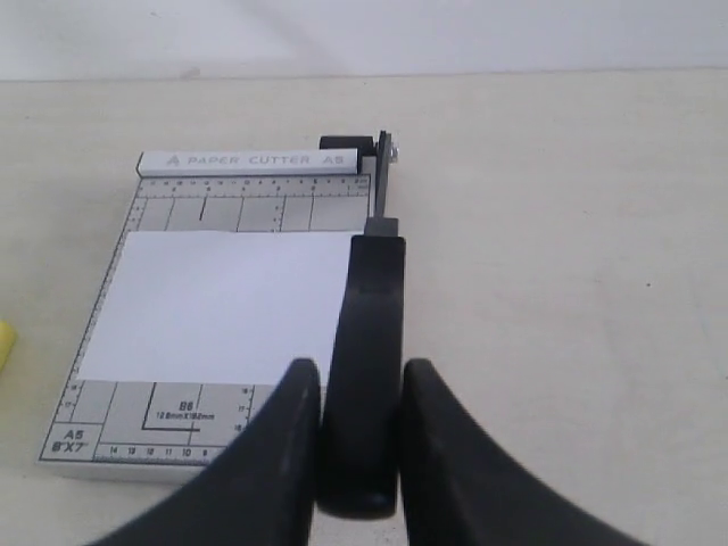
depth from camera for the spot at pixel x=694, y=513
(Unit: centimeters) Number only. 29.7
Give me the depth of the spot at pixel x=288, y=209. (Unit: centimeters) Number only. 39.7
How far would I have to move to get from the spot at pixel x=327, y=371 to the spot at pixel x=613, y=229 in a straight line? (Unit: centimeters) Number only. 23.5
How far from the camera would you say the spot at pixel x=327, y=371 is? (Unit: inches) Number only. 12.6
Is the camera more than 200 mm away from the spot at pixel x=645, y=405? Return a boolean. True
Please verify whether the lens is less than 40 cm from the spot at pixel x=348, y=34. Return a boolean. False
